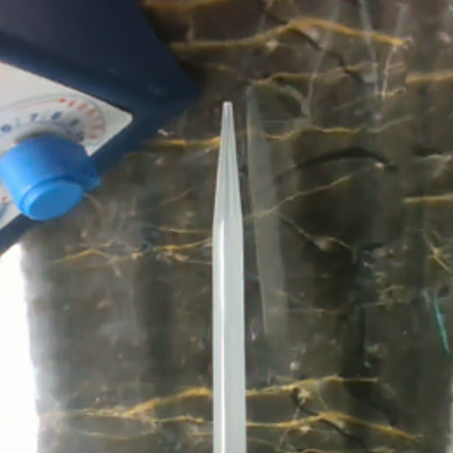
Going by the picture, should the dial be shifted right or left to make it more off-centre?
left
Which way should the dial slide to reach the nearer side edge of the photo, left or right?
left
